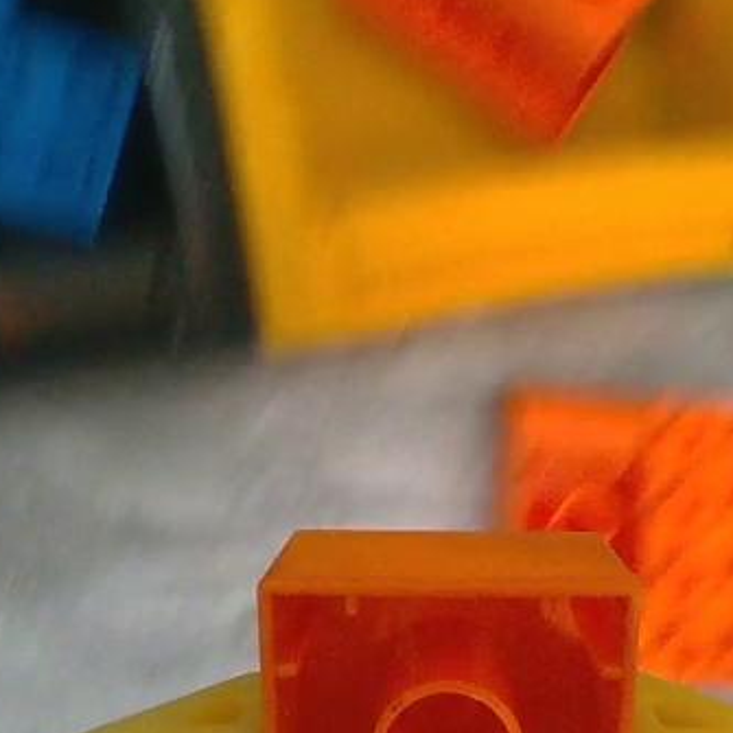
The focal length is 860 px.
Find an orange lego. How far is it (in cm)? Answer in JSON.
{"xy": [449, 672], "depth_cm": 6.6}
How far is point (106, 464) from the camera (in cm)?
18.7
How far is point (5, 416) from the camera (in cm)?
18.4
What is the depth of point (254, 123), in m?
0.132
